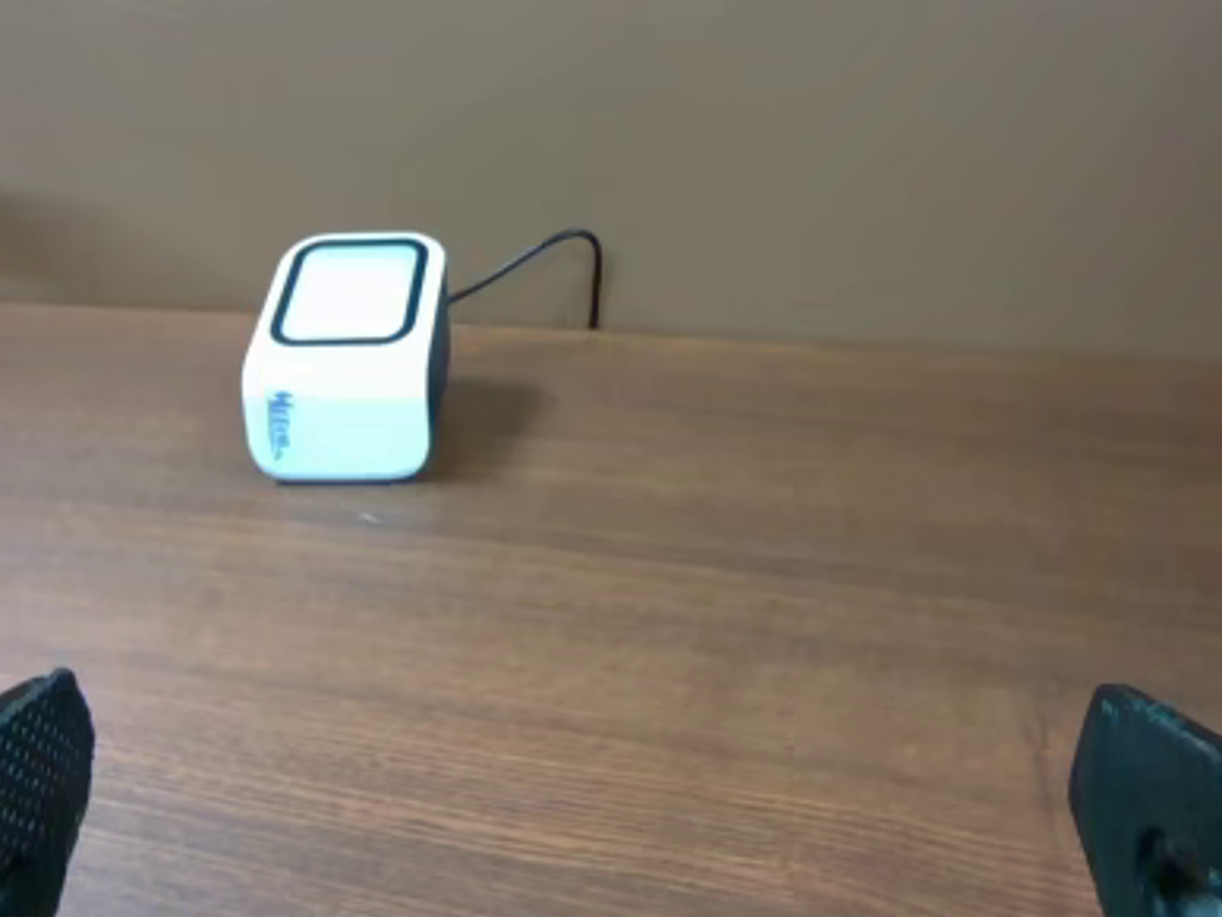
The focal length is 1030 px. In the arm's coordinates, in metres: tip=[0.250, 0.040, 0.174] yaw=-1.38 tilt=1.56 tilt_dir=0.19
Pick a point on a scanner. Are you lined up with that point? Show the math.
Scanner: pixel (351, 357)
Where the gripper would land if it went straight down: below the image
Gap right in the image ~ -0.116 m
Gap up in the image ~ 0.368 m
Image right, in the arm's axes = (cos(yaw), sin(yaw)) = (cos(-1.38), sin(-1.38)) = (0.190, -0.982)
Image up, in the arm's axes = (-sin(yaw), cos(yaw)) = (0.982, 0.190)
Move = gap right * image right + gap up * image up = -0.116 * (0.190, -0.982) + 0.368 * (0.982, 0.190) = (0.339, 0.184) m
Target = tip + move = (0.250, 0.040) + (0.339, 0.184) = (0.589, 0.224) m
Distance to move = sqrt(0.339**2 + 0.184**2) = 0.386 m
Lined up (within 0.02 m)? 0.386 >= 0.02, so no
